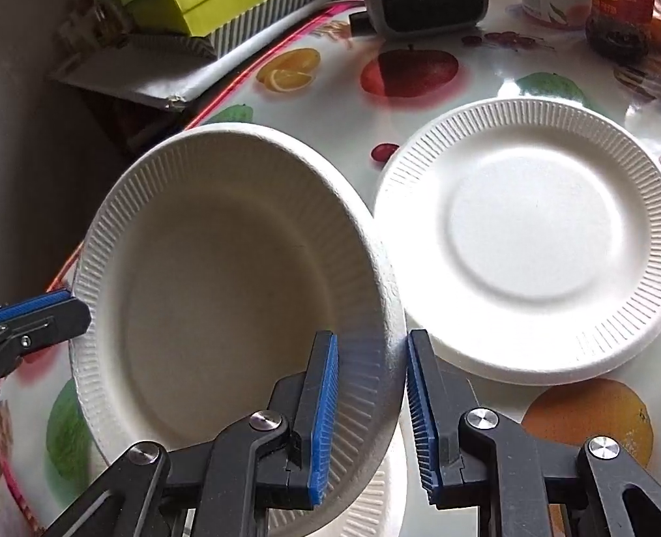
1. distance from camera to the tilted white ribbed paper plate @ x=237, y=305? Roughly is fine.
157 mm
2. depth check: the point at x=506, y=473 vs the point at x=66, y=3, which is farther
the point at x=66, y=3
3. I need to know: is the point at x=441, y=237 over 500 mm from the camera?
no
